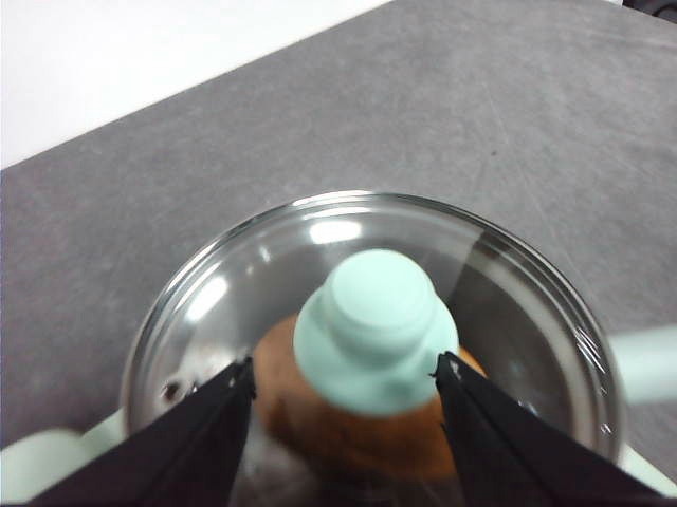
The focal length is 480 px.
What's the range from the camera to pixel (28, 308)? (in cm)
34.2 centimeters from the camera.
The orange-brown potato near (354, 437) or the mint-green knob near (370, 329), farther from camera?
Looks like the orange-brown potato.
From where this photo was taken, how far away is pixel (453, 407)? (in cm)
Close to 10.5 centimeters.
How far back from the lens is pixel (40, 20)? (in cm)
Looks like 39.2 centimeters.
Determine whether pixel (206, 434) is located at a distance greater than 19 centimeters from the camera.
no
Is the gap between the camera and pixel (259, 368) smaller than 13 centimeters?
no
